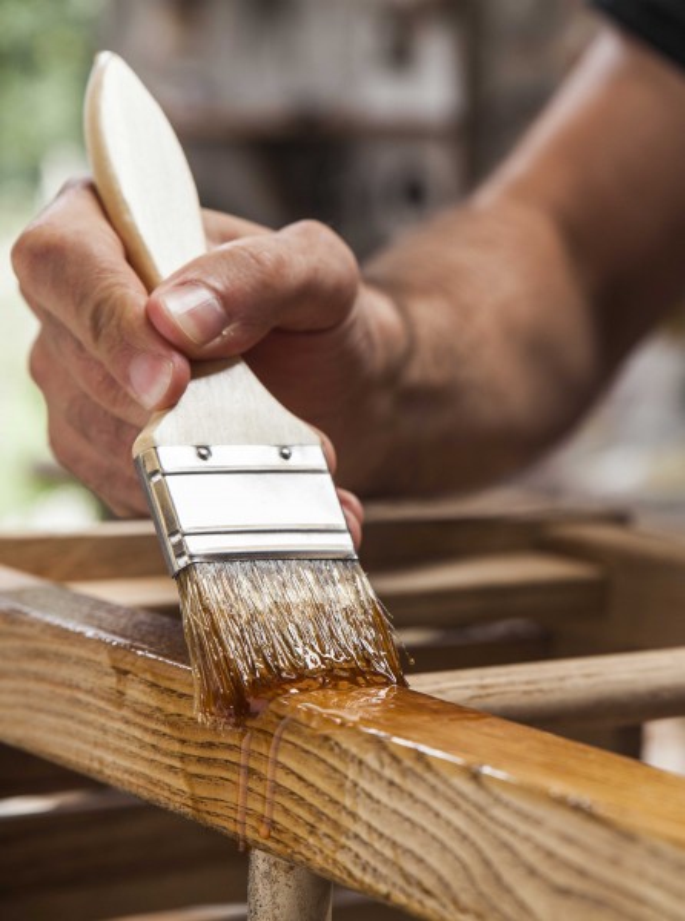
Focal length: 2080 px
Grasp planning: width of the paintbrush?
For the paintbrush, the width is 4.5 centimetres.
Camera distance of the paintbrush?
Relative to the camera, the paintbrush sits at a depth of 51.9 centimetres.
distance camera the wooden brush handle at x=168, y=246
Seen from the camera, the wooden brush handle at x=168, y=246 lies at a depth of 58.0 centimetres.
